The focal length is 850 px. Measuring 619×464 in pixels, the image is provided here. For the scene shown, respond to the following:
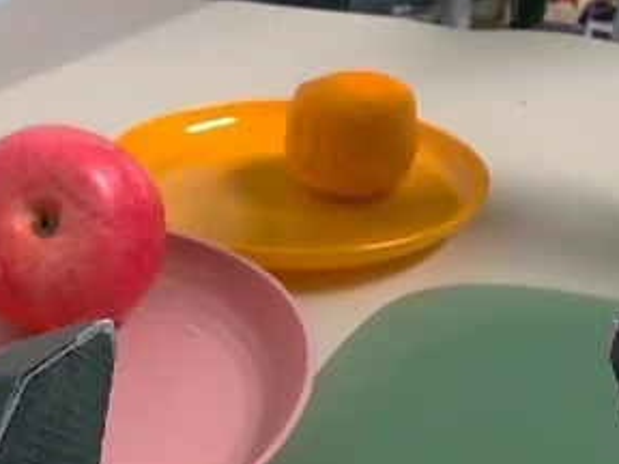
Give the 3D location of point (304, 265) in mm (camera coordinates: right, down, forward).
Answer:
(-2, 15, 363)

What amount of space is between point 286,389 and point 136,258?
0.253 ft

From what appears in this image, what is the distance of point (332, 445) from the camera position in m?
0.270

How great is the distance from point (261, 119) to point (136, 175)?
0.220m

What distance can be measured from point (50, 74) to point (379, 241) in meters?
0.399

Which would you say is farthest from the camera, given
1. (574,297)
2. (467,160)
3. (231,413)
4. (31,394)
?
(467,160)

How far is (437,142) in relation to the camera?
1.576 feet

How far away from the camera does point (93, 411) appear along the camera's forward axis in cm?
9.4

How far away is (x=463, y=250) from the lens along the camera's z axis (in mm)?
403

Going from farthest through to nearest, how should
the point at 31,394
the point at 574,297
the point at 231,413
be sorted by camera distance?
the point at 574,297
the point at 231,413
the point at 31,394

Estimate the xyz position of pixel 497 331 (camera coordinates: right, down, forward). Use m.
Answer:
(0.074, 0.040, 0.336)

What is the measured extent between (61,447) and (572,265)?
1.124ft

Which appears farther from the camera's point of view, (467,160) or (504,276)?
(467,160)

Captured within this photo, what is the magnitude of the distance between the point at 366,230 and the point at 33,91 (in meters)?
0.331

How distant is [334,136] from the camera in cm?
42.4

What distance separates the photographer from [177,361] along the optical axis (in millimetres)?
306

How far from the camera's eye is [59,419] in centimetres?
8.2

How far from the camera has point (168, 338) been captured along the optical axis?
1.045ft

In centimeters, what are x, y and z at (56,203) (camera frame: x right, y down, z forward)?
(-8.8, -1.0, 29.6)

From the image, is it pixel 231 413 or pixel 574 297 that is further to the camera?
pixel 574 297

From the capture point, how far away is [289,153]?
1.467 ft

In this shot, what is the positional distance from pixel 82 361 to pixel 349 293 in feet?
0.897

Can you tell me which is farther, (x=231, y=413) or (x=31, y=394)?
(x=231, y=413)
